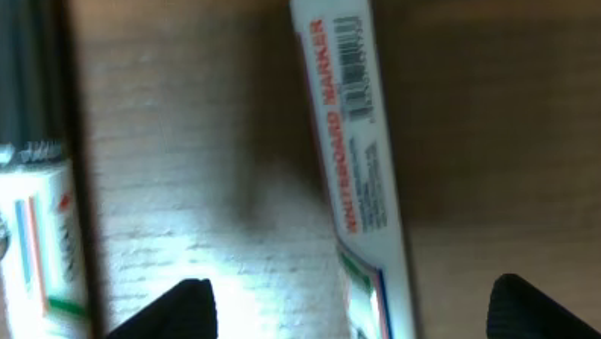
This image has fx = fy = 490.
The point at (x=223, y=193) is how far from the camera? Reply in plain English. That's 12.0 cm.
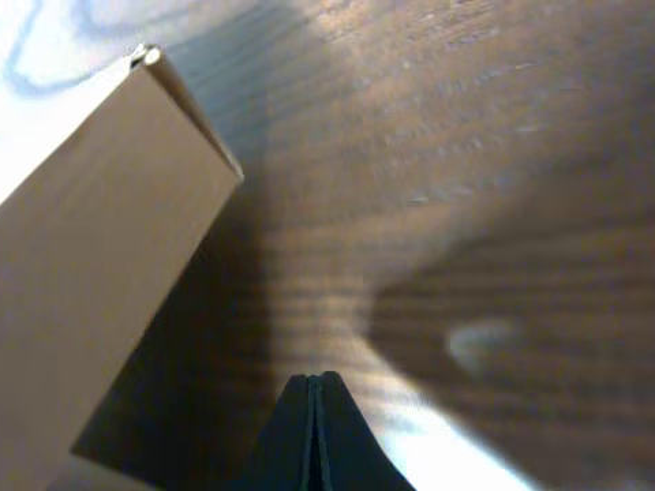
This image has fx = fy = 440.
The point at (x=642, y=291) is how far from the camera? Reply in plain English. That's 8.2 cm.
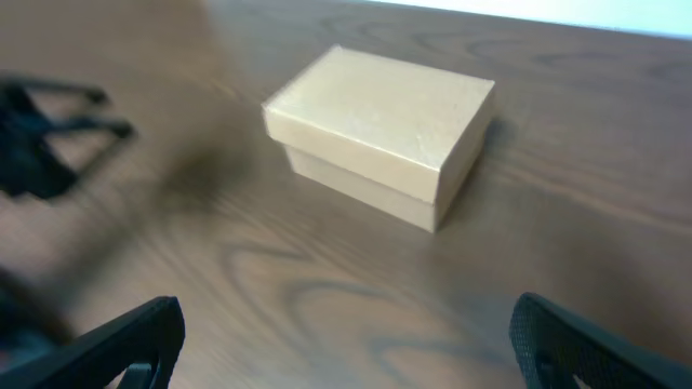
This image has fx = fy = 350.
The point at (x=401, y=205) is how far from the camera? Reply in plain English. That's 36.1 cm.
